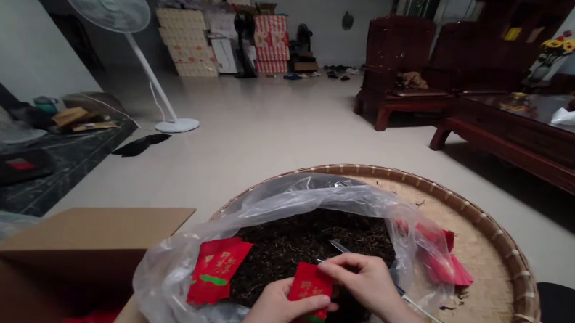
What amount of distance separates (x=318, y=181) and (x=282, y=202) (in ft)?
0.479

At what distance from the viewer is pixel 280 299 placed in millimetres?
284

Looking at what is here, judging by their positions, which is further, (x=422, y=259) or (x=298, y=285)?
(x=422, y=259)

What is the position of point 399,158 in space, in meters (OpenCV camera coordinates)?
(0.856, -0.028, 1.617)

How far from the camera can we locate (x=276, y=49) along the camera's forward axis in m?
4.400

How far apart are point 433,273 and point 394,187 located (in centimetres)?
35.7

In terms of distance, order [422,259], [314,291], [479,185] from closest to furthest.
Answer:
[314,291], [422,259], [479,185]

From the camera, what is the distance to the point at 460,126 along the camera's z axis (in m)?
1.372

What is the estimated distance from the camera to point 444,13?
336.6 centimetres

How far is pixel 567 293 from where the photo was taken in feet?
2.102

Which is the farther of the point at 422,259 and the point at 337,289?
the point at 422,259

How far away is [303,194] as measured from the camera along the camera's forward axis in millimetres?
430

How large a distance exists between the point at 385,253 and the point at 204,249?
339mm

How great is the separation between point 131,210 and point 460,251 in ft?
2.917

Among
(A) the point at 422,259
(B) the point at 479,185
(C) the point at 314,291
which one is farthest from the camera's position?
(B) the point at 479,185

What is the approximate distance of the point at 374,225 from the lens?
1.414 ft

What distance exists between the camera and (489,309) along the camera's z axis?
1.086ft

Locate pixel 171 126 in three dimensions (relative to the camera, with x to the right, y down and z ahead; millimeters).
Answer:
(-983, -389, 2230)

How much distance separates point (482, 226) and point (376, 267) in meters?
0.412

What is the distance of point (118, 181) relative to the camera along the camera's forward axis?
4.649 ft

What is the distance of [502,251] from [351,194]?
369 millimetres

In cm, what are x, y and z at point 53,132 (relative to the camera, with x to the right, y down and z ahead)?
(-160.2, -24.9, 192.0)
